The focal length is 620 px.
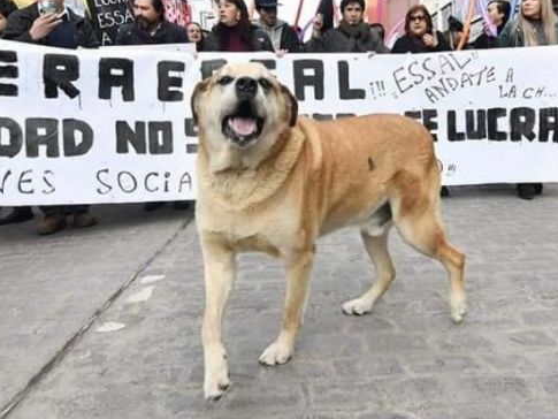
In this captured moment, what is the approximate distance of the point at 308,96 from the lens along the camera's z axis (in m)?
6.60

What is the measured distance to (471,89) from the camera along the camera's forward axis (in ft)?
21.8

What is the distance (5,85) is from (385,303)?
414 centimetres

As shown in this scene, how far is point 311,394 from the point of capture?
2.60 meters

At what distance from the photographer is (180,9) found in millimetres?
13458

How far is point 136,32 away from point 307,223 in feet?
15.4

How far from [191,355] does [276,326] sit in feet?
1.77

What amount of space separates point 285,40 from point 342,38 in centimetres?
79

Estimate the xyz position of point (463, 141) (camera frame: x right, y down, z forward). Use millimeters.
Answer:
(2035, -756, 6715)

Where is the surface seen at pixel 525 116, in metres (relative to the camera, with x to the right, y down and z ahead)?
(2.71, -1.02, 6.64)

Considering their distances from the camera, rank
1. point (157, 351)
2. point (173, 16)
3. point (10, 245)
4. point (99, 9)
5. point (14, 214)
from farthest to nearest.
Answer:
point (173, 16), point (99, 9), point (14, 214), point (10, 245), point (157, 351)

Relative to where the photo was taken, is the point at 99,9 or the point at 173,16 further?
the point at 173,16

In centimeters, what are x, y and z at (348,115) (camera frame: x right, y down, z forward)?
(75, -102, 665)

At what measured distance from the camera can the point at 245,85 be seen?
2679 mm

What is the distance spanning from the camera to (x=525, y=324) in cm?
321

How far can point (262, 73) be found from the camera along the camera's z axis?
2.78 metres

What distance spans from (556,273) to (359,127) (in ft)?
5.69

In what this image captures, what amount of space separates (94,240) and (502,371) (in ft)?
13.3

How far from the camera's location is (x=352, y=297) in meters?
3.84

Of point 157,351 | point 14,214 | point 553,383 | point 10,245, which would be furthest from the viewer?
point 14,214

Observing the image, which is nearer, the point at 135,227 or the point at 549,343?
the point at 549,343

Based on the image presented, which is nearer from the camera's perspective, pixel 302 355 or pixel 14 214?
pixel 302 355

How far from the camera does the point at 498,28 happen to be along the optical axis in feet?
27.2
